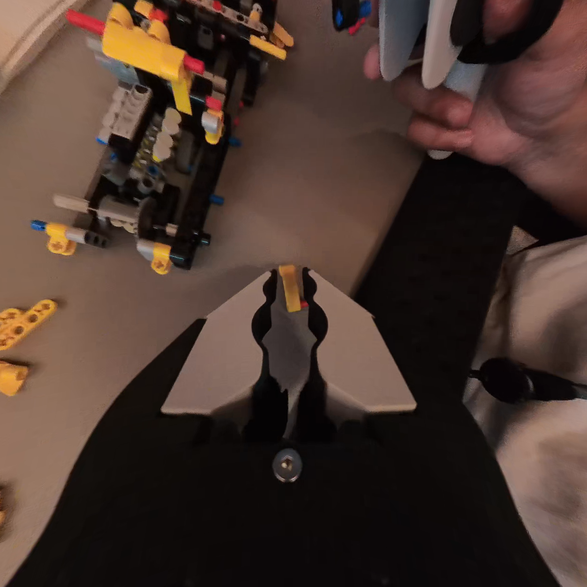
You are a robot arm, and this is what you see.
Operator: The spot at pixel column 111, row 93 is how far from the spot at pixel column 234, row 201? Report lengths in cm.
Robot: 10.7 centimeters.
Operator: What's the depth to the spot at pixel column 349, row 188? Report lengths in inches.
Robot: 8.0 inches.
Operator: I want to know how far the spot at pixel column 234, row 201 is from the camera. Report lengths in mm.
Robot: 175 millimeters.
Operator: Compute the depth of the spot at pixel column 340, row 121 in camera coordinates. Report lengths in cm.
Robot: 21.3 centimeters.
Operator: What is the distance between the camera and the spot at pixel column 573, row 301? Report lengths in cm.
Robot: 19.5 centimeters.
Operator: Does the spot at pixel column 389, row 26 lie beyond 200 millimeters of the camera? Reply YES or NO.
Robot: NO.
